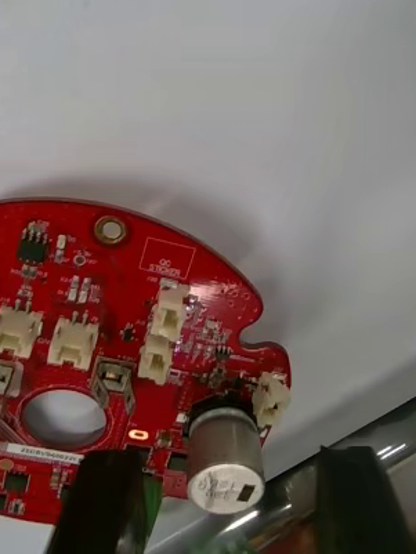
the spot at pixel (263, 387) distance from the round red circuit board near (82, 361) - 0.038 m
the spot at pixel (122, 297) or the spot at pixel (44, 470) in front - The spot at pixel (122, 297)
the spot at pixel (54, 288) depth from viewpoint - 0.107 m
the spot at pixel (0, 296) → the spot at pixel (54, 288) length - 0.011 m
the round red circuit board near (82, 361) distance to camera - 0.108 m
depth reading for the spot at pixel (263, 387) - 0.118 m
